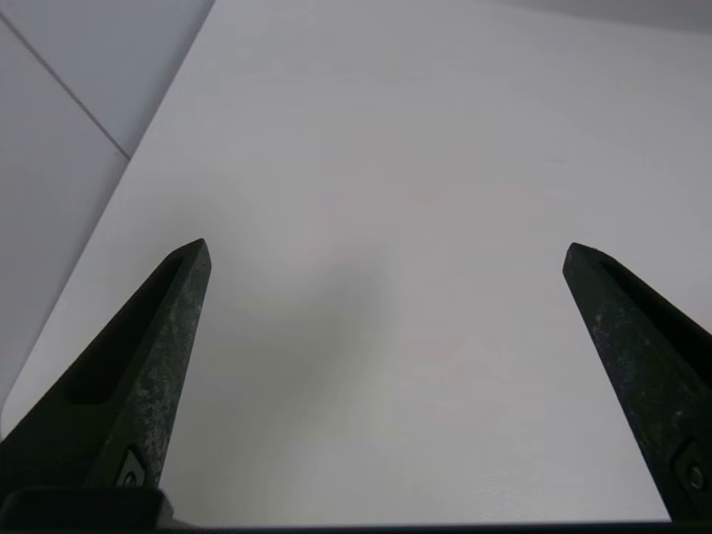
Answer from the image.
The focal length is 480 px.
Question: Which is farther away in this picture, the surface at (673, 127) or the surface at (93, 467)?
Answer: the surface at (673, 127)

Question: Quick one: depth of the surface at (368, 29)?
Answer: around 0.359 m

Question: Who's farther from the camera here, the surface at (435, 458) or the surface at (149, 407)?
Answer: the surface at (435, 458)

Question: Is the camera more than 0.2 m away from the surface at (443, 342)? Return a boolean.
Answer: true

